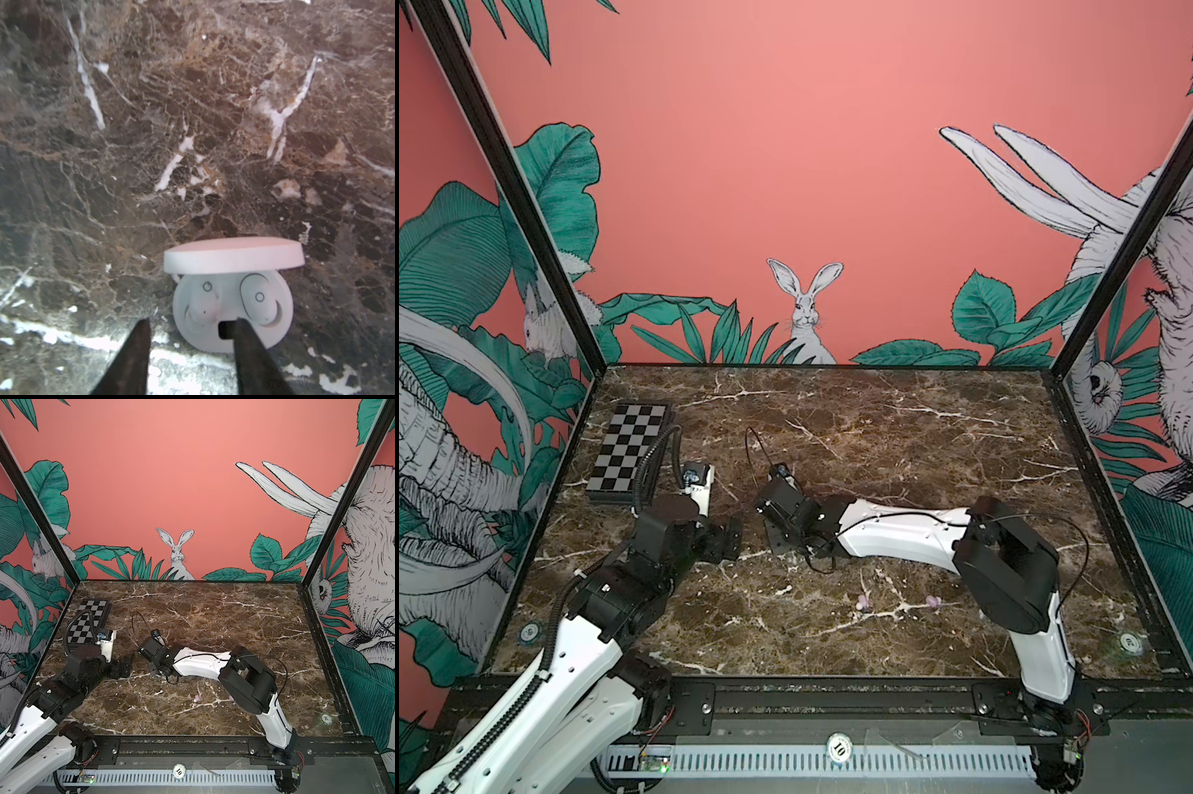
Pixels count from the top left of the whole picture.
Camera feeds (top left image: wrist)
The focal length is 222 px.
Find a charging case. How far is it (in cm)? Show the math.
Position in the image: (196, 341)
Edges: (172, 300), (290, 290)
Apparent size = sqrt((290 - 172)^2 + (300 - 290)^2) = 118 px
Real size ≈ 5.9 cm
Depth = focal length * real size / apparent size = 222 * 5.9 / 118 = 11.1 cm
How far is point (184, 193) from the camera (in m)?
0.138
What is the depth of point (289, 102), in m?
0.140
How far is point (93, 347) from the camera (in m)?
0.131
